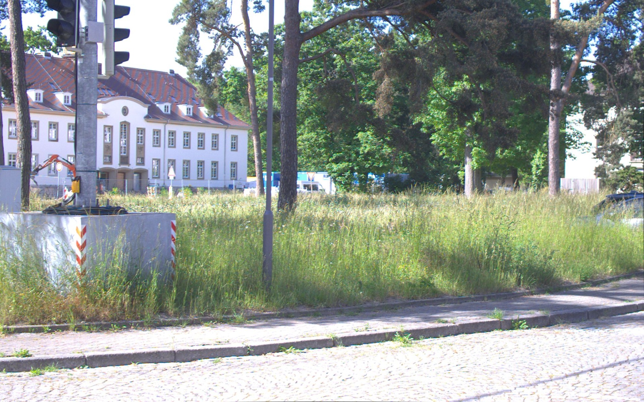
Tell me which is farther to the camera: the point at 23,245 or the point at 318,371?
the point at 23,245

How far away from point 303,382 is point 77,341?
284 cm

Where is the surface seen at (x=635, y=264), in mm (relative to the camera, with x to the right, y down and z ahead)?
(5163, 1091, 18796)

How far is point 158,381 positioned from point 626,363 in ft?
13.2

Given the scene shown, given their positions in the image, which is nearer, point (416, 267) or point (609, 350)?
point (609, 350)

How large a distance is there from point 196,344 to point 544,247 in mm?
7234

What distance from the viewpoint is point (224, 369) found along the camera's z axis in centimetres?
974

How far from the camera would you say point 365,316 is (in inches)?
514

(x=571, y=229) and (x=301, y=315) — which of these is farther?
(x=571, y=229)

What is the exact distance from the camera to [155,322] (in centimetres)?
1162

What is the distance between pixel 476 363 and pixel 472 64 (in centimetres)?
1815

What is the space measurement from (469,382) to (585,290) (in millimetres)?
7863

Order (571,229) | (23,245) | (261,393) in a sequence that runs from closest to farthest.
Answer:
(261,393)
(23,245)
(571,229)

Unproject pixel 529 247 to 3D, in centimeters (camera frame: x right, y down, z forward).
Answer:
(299, 71, 1643)

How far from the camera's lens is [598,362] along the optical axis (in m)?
9.96

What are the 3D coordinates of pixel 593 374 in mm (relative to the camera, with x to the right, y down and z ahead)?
(2245, 1452, 9440)

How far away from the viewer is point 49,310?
11329 mm

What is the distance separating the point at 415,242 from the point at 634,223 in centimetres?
537

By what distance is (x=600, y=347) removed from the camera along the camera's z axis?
1116cm

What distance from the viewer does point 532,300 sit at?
594 inches

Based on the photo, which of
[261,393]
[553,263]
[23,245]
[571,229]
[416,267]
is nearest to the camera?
[261,393]

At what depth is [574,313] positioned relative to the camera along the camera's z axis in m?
13.8

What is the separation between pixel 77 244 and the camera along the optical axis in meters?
11.7
